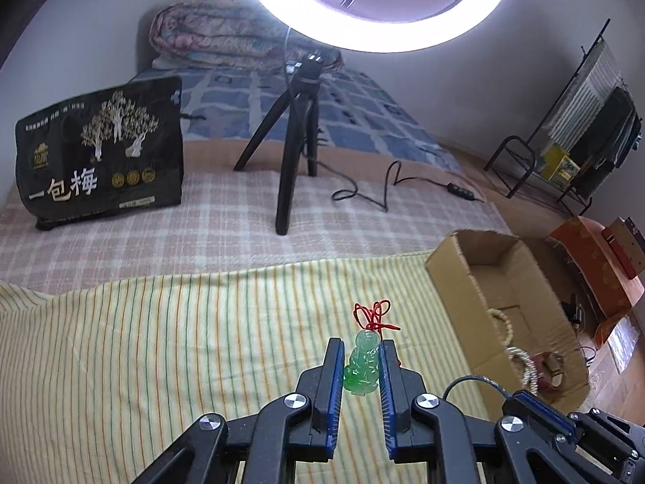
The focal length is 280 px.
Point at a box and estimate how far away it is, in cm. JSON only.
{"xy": [517, 284], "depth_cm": 38.4}
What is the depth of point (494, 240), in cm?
36.5
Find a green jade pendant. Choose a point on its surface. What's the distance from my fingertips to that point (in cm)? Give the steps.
Where the fingertips would meet: at (358, 349), depth ≈ 13.1 cm
Green jade pendant: at (361, 369), depth ≈ 11.1 cm
Forward = object depth - fingertip depth = 11.1 - 13.1 = -2.0 cm
Right of the fingertips ≈ 0.1 cm
Down from the fingertips ≈ 0.4 cm
Distance = sqrt(forward^2 + right^2 + down^2) = sqrt((-2.0)^2 + 0.1^2 + 0.4^2) = 2.0 cm
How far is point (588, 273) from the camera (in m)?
1.225
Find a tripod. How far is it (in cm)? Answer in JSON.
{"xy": [304, 86], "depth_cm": 23.6}
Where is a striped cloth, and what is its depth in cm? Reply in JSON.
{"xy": [138, 386], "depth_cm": 15.4}
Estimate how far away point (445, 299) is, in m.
0.317
